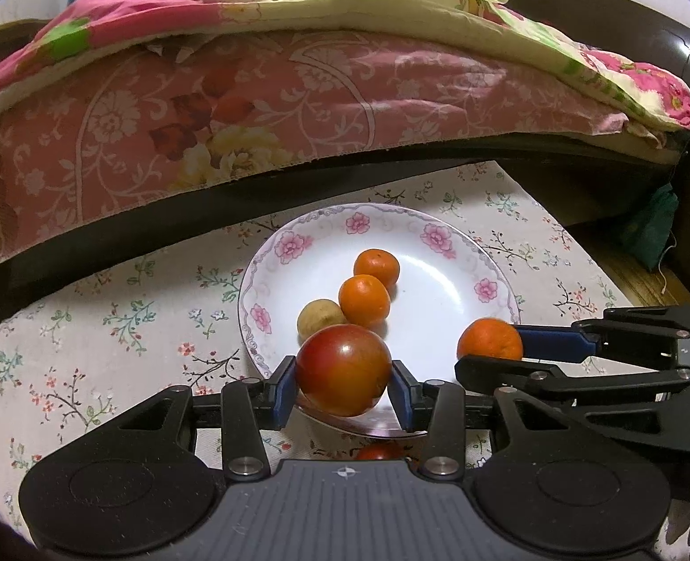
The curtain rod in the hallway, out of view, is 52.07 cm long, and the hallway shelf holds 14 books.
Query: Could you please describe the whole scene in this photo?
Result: A black gripper is holding a shiny reddish round item that looks like a tomato, in front of a white plate with pink flowers on its rim. Smaller orange and yellowish round items are on the plate, which rests on a pale cloth patterned with flowers and leaves. Pink floral fabric and a colourful cloth are in the background.
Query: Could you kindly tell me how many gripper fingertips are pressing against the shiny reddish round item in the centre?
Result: Two fingertips
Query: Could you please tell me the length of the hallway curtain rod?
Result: 52.07 cm
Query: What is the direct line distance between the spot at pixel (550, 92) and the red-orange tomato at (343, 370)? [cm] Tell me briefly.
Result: That's roughly 42.3 centimeters.
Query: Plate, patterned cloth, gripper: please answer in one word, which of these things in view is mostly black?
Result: Gripper
